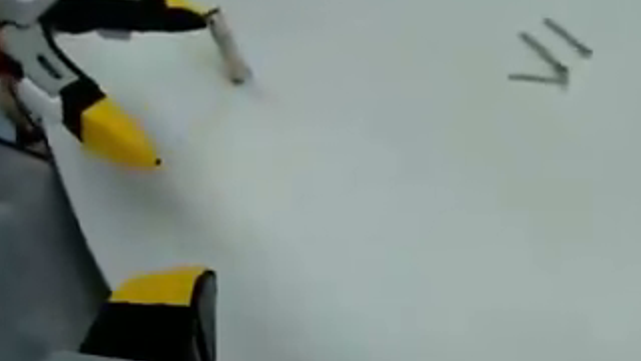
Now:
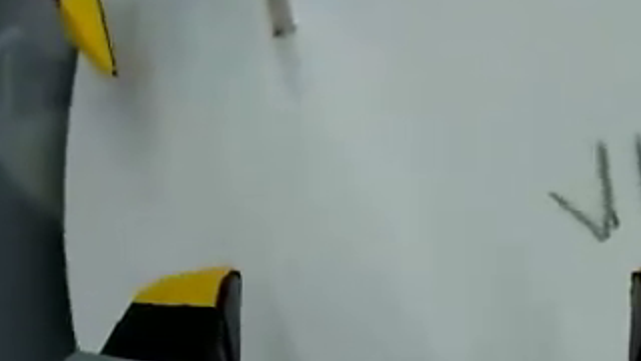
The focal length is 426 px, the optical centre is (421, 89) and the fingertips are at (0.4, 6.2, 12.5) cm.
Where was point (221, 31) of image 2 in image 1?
[191, 103]
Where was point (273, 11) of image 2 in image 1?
[227, 62]
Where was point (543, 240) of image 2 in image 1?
[514, 110]
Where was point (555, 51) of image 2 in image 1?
out of view
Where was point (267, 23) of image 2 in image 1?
[224, 78]
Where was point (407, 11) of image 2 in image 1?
[330, 22]
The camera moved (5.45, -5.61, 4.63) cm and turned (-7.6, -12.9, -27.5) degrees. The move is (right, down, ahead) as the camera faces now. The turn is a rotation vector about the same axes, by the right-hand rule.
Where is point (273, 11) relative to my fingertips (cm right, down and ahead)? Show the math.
Match in image 1: (227, 62)
Lens distortion: large, but it has little effect on this depth
With the camera's turn undone = (227, 62) rotated by (7.6, 12.9, 27.5) degrees = (372, -52)
Parallax in x = 372 - 273 = 99 px
Pixels from centre = 372 - 421 = -49 px
Depth = (focal length * move right - pixels from centre * move ahead) / parallax = (426 * 5.45 - (-49) * 4.63) / 99 = (2321.7 - (-226.87)) / 99 = 2548.57 / 99 = 25.7 cm
Right of the camera: about -9.5 cm
Down from the camera: about -5.1 cm
From the fingertips = (right, down, depth) - fingertips = (-9.5, -5.1, 25.7) - (0.4, 6.2, 12.5) = (-9.9, -11.3, 13.2) cm
Between the fingers? no
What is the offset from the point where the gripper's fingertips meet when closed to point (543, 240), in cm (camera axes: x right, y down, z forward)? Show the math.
Match in image 1: (514, 110)
Lens distortion: too large to triangulate
Depth: about 19.6 cm
Right of the camera: about 6.1 cm
Down from the camera: about 7.5 cm
From the fingertips = (right, down, depth) - fingertips = (6.1, 7.5, 19.6) - (0.4, 6.2, 12.5) = (5.7, 1.3, 7.1) cm
Between the fingers? no
